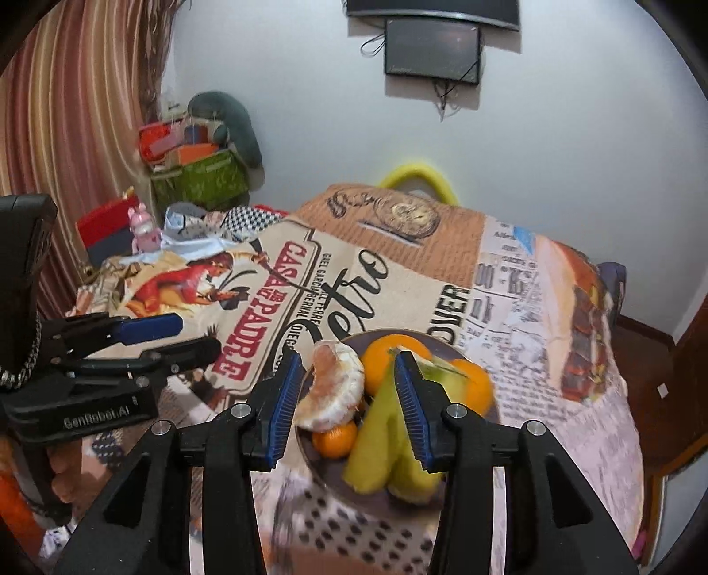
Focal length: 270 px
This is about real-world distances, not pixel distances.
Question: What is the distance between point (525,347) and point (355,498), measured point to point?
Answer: about 26.9 centimeters

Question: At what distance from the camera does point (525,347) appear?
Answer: about 29.1 centimeters

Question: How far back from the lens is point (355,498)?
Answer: about 16.5 centimeters

